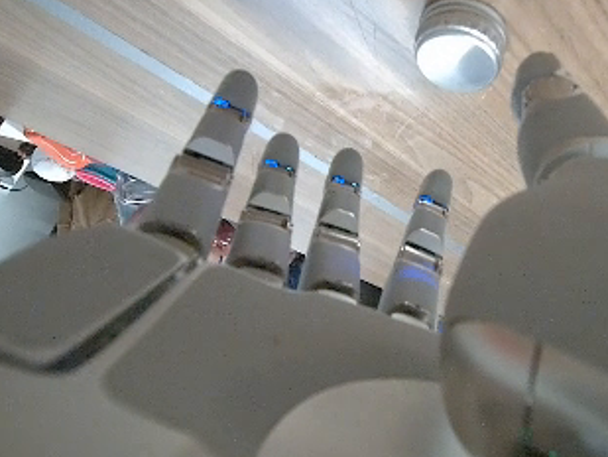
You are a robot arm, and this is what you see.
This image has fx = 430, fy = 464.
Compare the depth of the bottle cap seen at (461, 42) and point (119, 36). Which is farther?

point (119, 36)

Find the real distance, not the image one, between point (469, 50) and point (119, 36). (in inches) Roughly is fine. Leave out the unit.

8

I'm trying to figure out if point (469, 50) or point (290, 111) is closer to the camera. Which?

point (469, 50)

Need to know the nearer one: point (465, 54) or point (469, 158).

point (465, 54)

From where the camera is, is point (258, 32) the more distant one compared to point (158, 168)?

No

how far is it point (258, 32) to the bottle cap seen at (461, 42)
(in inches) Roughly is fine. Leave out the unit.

4

